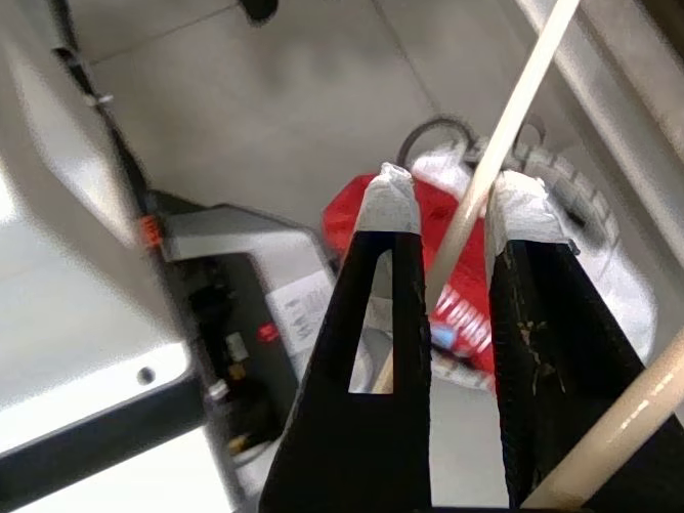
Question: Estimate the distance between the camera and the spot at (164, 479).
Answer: 36.8 cm

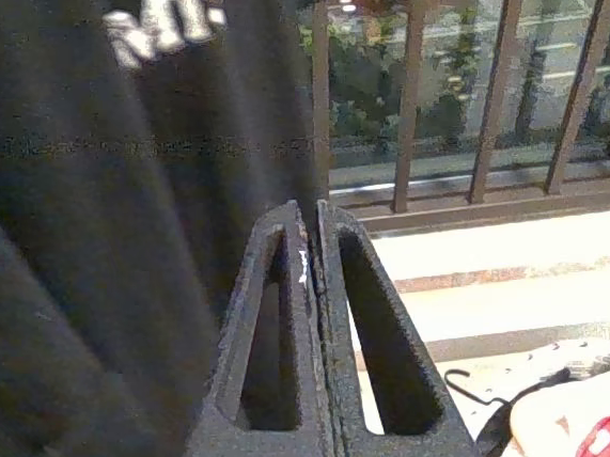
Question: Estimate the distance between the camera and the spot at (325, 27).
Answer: 94.2 cm

